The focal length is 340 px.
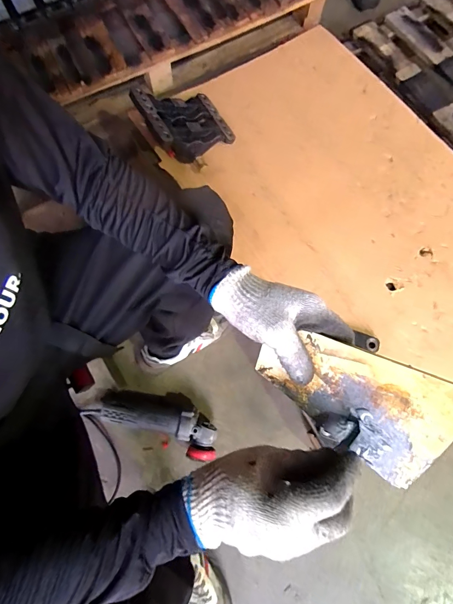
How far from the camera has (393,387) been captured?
1.003 ft

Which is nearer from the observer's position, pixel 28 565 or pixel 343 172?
pixel 28 565

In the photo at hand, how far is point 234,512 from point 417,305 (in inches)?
24.49

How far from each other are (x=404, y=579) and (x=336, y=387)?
634 millimetres

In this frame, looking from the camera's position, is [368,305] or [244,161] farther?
[244,161]

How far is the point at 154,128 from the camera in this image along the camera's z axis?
72.7 cm

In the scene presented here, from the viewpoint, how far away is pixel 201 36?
97.2 cm

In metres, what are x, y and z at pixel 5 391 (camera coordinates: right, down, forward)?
(-0.214, 0.087, 0.326)

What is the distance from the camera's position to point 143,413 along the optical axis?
73.3 cm

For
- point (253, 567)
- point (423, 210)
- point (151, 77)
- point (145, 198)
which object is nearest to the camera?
point (145, 198)

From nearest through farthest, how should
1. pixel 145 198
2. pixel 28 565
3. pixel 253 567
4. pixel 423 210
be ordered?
pixel 28 565 → pixel 145 198 → pixel 253 567 → pixel 423 210

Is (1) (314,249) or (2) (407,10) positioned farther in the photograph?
(2) (407,10)

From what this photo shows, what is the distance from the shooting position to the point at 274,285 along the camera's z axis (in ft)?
1.132

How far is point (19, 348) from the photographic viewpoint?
0.335m

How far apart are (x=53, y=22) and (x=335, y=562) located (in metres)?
1.589

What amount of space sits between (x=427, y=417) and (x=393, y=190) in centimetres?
66.5

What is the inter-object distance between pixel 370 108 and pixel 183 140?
0.501m

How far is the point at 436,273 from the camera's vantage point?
0.737 meters

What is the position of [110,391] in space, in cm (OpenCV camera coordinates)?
(-26.9, 20.8, 78.1)

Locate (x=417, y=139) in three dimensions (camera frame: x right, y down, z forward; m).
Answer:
(0.467, -0.398, 0.833)

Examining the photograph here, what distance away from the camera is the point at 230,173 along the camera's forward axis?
2.647ft

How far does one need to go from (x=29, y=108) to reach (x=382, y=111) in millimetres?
876

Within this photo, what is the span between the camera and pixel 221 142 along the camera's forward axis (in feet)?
2.704
